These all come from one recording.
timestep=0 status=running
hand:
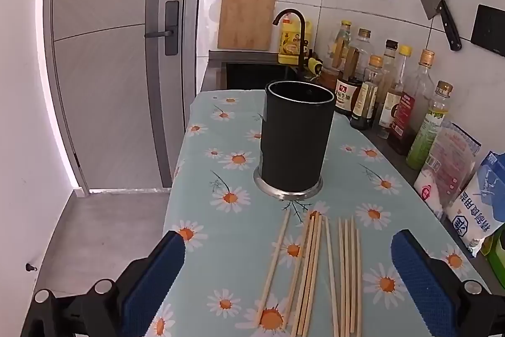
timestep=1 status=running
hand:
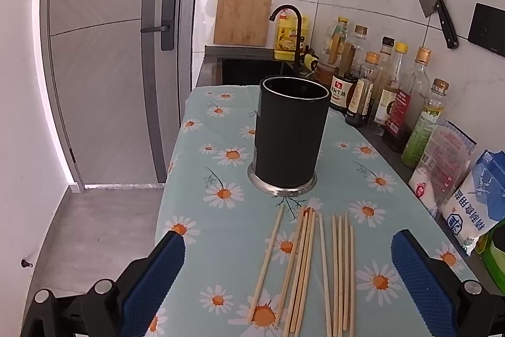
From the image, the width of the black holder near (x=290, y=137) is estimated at 101 mm.
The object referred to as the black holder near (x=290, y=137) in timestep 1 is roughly 183 mm long.
